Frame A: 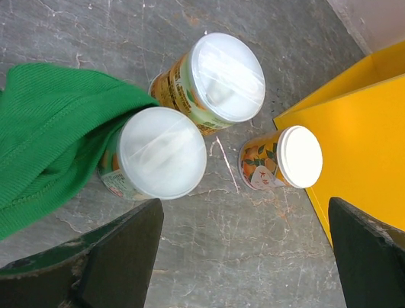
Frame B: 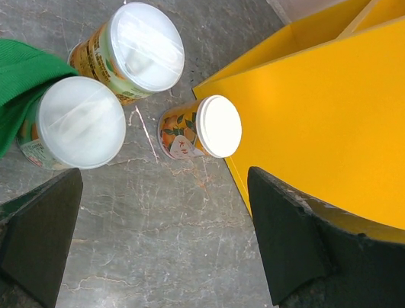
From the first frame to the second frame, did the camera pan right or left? Right
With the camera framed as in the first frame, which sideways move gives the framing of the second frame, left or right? Right
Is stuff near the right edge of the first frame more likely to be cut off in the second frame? No
